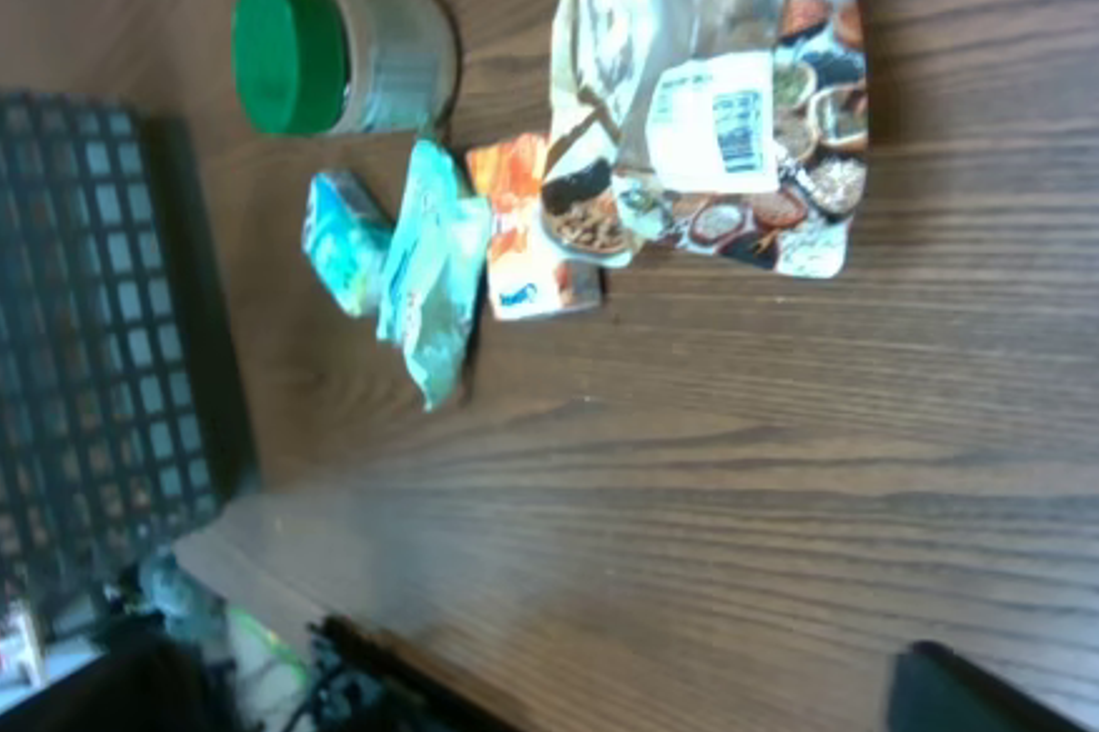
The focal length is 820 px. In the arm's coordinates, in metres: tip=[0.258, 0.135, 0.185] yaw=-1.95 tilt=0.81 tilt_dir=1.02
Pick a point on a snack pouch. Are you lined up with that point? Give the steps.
Snack pouch: at (711, 99)
Where the gripper would land if lowered vertically: (1057, 365)
Offset right in the image ≈ -0.089 m
Offset up in the image ≈ 0.070 m
Image right, in the arm's axes = (cos(yaw), sin(yaw)) = (cos(-1.95), sin(-1.95)) = (-0.370, -0.929)
Image up, in the arm's axes = (-sin(yaw), cos(yaw)) = (0.929, -0.370)
Move = offset right * image right + offset up * image up = -0.089 * (-0.370, -0.929) + 0.070 * (0.929, -0.370) = (0.098, 0.057) m
Goal = tip + move = (0.258, 0.135) + (0.098, 0.057) = (0.356, 0.192) m
Length of the move = sqrt(0.098^2 + 0.057^2) = 0.113 m
Lined up (within 0.02 m)? 0.113 >= 0.02, so no
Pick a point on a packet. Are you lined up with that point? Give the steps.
Packet: at (538, 284)
Where the gripper would land if lowered vertically: (1057, 365)
Offset right in the image ≈ -0.182 m
Offset up in the image ≈ 0.001 m
Image right, in the arm's axes = (cos(yaw), sin(yaw)) = (cos(-1.95), sin(-1.95)) = (-0.370, -0.929)
Image up, in the arm's axes = (-sin(yaw), cos(yaw)) = (0.929, -0.370)
Move = offset right * image right + offset up * image up = -0.182 * (-0.370, -0.929) + 0.001 * (0.929, -0.370) = (0.068, 0.169) m
Goal = tip + move = (0.258, 0.135) + (0.068, 0.169) = (0.326, 0.304) m
Length of the move = sqrt(0.068^2 + 0.169^2) = 0.182 m
Lined up (within 0.02 m)? 0.182 >= 0.02, so no
